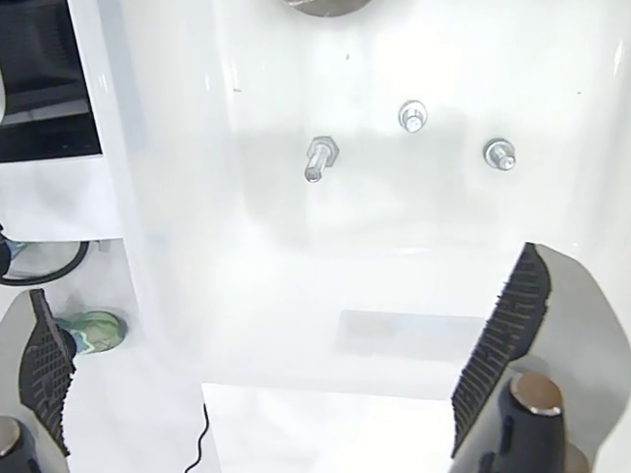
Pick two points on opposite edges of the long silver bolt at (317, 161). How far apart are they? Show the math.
Physical size: about 2.4 cm
Opposite edges: (308, 181), (330, 137)
Size in pixels = sqrt((330 - 308)^2 + (181 - 137)^2) = 49 px
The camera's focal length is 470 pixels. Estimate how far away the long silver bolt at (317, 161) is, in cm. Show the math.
Depth = focal length * physical size / size in pixels = 470 * 2.4 / 49 = 23.0 cm
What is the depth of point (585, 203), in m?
0.211
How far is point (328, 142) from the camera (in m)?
0.222
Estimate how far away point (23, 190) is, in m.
0.640
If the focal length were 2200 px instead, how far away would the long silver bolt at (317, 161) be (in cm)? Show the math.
Depth = focal length * physical size / size in pixels = 2200 * 2.4 / 49 = 107.8 cm
